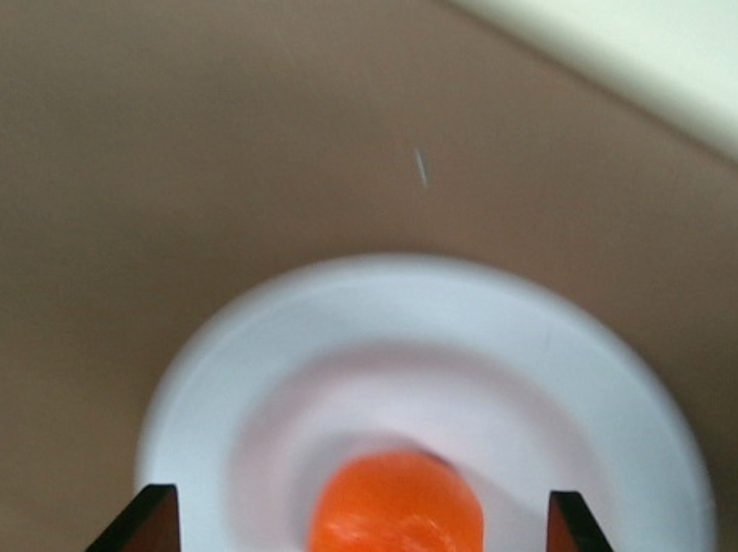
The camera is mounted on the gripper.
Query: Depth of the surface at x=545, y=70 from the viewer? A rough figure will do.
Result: 0.22 meters
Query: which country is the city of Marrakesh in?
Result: Morocco
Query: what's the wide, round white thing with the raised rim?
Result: It's a plate.
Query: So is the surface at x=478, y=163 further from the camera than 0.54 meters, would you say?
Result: no
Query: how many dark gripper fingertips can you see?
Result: Two gripper fingertips are visible.
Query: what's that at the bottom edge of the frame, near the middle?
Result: It's a rounded, shiny orange object.
